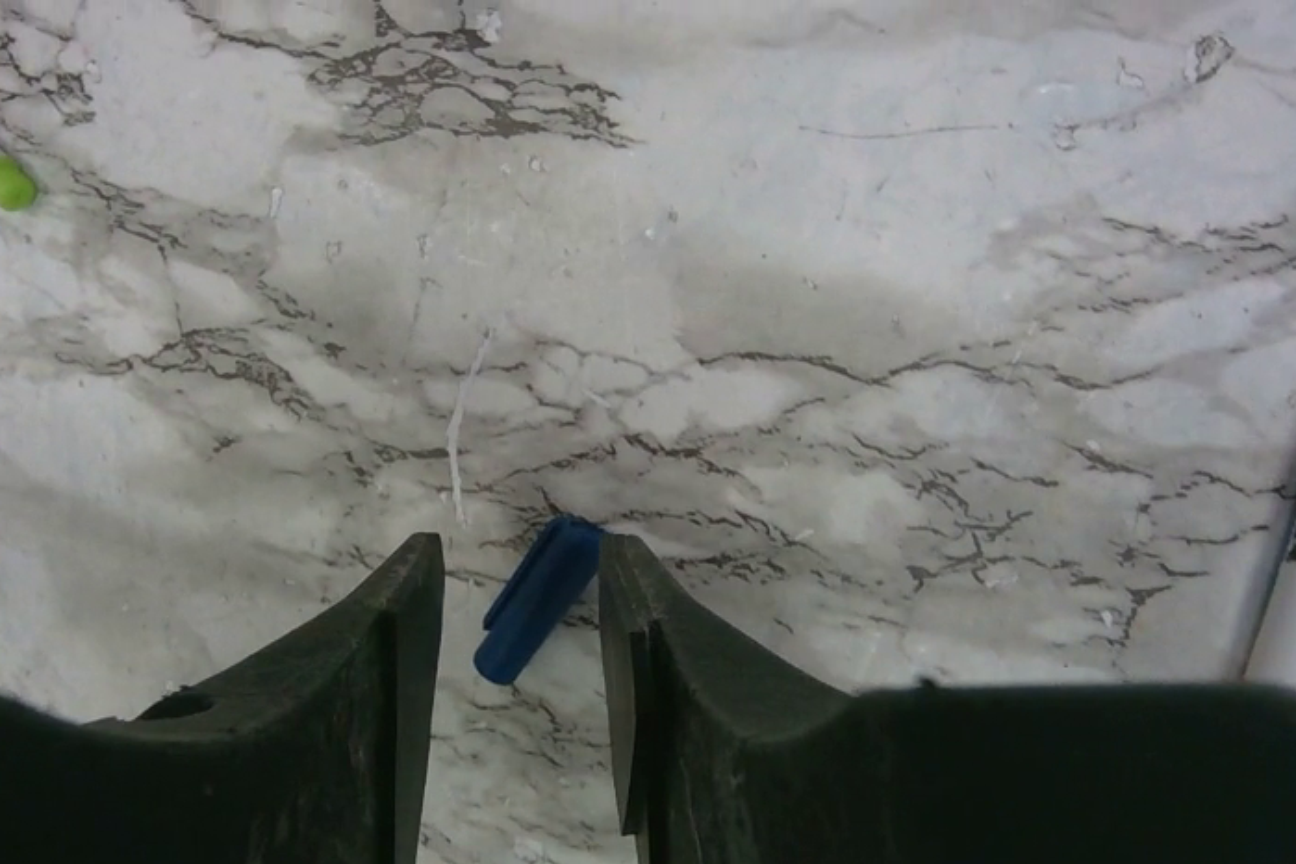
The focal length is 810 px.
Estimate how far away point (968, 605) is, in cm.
16.4
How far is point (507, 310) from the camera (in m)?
0.171
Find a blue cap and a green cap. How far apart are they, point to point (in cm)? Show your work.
Blue cap: pixel (557, 570), depth ≈ 17.2 cm
Green cap: pixel (0, 180), depth ≈ 18.0 cm
Offset in the image plane ≈ 15.3 cm
Depth offset = 18.0 - 17.2 = 0.8 cm
Total distance = sqrt(offset in the image plane^2 + depth offset^2) = sqrt(15.3^2 + 0.8^2) = 15.3 cm
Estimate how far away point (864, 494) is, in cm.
16.4
